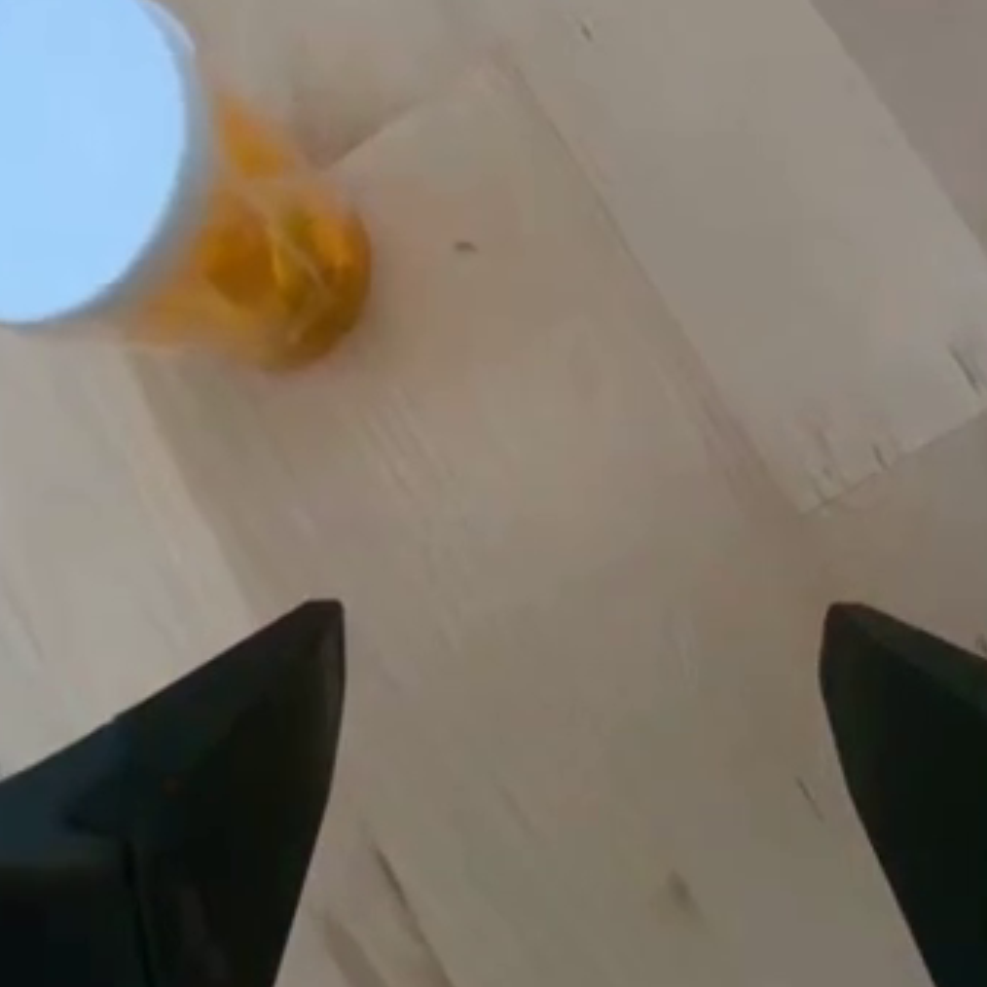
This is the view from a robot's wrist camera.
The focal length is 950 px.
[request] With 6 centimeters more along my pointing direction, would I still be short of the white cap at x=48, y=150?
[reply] no
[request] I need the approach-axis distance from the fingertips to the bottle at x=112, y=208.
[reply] approximately 2.7 centimeters
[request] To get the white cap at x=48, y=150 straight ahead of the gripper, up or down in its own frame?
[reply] up
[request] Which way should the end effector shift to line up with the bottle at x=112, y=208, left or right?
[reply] left
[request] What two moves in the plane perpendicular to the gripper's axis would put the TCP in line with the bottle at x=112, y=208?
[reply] 6.0 centimeters left and 4.7 centimeters up
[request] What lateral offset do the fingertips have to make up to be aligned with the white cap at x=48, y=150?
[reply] 7.0 centimeters left
